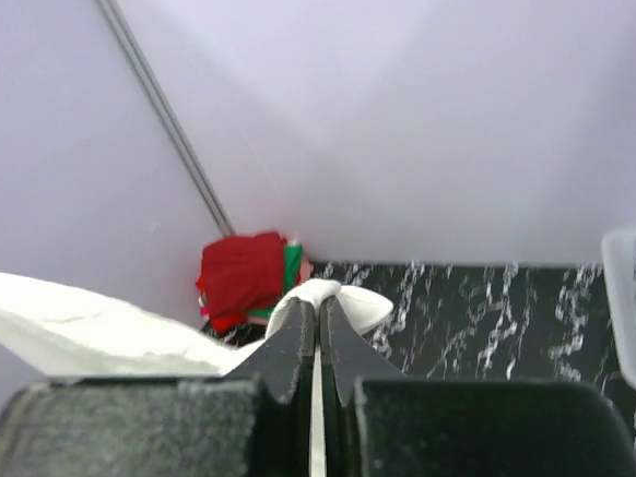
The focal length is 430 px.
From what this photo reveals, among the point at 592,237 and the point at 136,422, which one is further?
the point at 592,237

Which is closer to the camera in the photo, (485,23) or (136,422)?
(136,422)

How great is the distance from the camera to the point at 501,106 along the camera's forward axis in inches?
28.47

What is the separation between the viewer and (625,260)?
741mm

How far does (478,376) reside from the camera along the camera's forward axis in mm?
729

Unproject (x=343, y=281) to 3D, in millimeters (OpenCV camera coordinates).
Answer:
(65, 108, 1079)

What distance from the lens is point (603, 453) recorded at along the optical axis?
30 millimetres

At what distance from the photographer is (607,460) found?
3.0 centimetres

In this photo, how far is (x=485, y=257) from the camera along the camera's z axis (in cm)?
93.4

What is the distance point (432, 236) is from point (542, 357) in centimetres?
34.7

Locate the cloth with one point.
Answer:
(78,330)

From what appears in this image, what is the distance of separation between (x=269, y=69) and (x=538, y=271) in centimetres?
69.1

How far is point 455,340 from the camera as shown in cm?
80.8

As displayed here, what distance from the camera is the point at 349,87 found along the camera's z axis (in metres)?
0.82

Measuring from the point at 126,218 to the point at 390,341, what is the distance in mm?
649

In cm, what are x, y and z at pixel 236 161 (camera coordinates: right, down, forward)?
(-20.4, -19.4, 107.8)

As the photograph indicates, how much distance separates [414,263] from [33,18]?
942mm

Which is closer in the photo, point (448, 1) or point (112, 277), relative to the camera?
point (448, 1)
